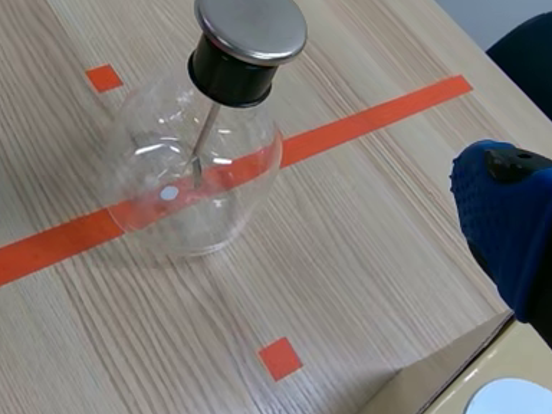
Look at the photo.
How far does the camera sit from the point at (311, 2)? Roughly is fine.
512 millimetres
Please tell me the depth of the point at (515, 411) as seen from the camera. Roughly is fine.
231 millimetres
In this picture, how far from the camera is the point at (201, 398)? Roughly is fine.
298 millimetres
